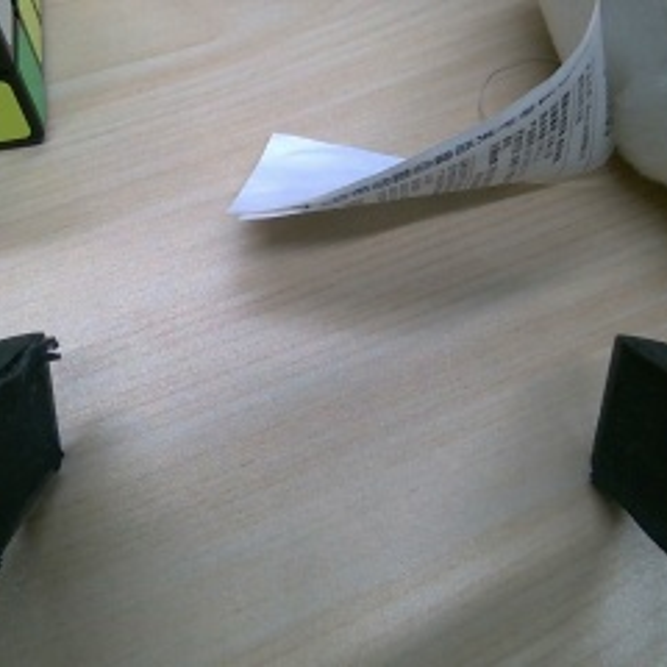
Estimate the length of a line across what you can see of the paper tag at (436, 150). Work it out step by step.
True span ≈ 6.3 cm
Endpoints: (272, 216), (605, 83)
Span in the image = √((605 − 272)² + (216 − 83)²) = 359 px
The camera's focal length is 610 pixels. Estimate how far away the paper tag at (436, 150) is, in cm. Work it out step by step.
Depth = focal length × true span / span in the image = 610 × 6.3 / 359 = 10.7 cm
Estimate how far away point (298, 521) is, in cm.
9.5
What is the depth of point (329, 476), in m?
0.099
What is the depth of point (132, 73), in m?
0.141
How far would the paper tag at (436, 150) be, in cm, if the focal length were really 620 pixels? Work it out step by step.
Depth = focal length × true span / span in the image = 620 × 6.3 / 359 = 10.9 cm
